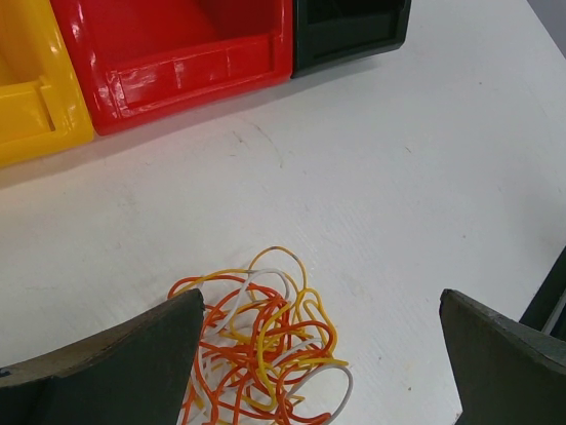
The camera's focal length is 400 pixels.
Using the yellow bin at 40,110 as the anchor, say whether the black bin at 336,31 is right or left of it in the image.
right

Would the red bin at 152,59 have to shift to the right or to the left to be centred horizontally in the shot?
right

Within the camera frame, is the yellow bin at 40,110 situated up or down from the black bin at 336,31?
down

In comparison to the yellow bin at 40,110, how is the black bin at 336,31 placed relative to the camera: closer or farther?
farther

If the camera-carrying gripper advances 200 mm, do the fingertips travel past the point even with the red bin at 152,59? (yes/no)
Yes

